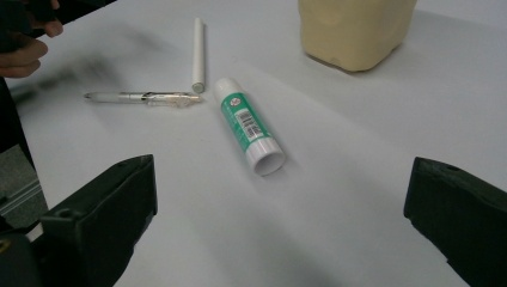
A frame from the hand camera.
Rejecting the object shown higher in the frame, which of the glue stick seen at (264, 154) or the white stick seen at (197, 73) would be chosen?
the glue stick
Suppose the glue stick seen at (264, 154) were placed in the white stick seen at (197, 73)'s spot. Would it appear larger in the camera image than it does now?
no
